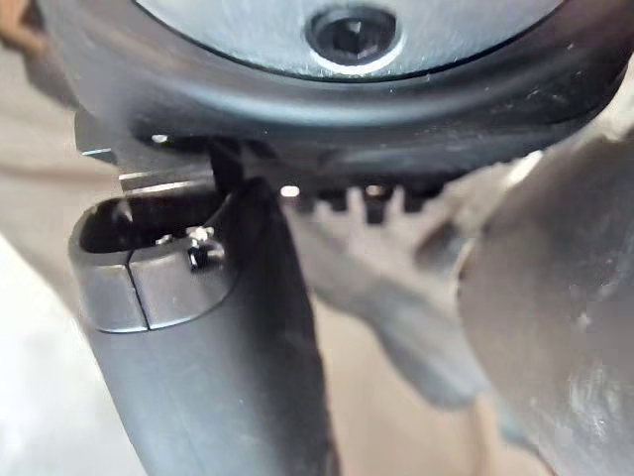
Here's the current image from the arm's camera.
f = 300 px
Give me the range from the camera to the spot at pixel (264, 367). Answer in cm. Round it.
That's 6 centimetres.
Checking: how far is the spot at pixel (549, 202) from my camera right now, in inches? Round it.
Roughly 6 inches from the viewpoint.
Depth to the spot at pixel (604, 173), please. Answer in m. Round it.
Looks like 0.13 metres.
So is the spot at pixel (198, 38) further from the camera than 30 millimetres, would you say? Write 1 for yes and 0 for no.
1
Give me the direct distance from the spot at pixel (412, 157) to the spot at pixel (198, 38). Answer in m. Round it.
Somewhere around 0.05 metres.
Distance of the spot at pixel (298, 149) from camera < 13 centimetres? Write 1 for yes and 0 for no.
1
